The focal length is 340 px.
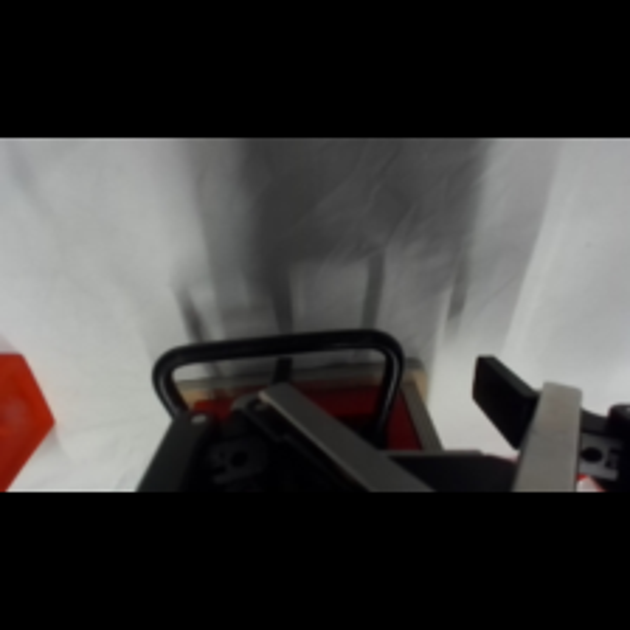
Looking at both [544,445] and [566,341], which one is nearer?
[544,445]

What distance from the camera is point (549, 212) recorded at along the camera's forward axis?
0.161 m

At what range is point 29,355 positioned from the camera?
0.187 m

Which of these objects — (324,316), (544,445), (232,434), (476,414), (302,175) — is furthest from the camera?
(476,414)

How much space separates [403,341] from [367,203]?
0.082 meters

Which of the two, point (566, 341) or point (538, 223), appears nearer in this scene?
point (538, 223)

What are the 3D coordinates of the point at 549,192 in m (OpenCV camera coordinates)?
(0.108, -0.059, 0.157)

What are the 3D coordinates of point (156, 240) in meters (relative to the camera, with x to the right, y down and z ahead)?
(-0.074, -0.037, 0.158)

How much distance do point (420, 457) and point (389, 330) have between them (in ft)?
0.364

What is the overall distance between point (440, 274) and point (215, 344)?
0.116 metres

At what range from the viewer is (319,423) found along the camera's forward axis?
92 mm

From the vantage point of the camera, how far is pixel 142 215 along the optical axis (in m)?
0.151

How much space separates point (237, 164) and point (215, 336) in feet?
0.293

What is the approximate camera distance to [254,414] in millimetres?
104

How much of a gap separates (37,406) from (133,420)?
0.052 m

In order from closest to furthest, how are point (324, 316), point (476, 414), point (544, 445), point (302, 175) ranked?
point (544, 445)
point (302, 175)
point (324, 316)
point (476, 414)

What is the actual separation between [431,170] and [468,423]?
6.77 inches

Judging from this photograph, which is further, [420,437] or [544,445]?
[420,437]

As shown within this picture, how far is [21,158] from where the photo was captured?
0.137 meters

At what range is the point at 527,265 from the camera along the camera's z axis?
175mm

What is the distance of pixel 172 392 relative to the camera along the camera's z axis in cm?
14.2

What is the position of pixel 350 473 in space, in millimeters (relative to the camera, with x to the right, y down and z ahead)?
(7, 34, 74)

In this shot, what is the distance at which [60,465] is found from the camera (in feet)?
0.775
